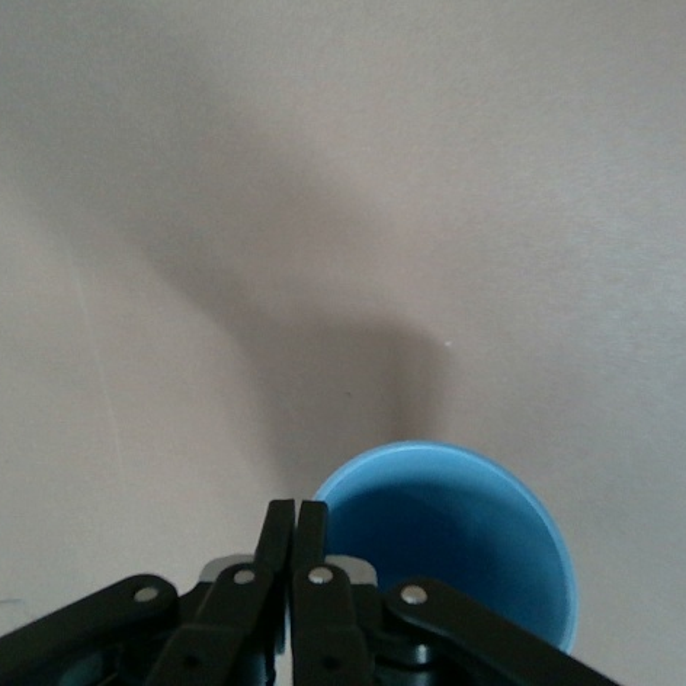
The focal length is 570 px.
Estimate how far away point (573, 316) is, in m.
0.223
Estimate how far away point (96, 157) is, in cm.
21.5
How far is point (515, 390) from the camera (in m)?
0.239
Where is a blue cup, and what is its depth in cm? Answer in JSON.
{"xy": [435, 510], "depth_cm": 18.8}
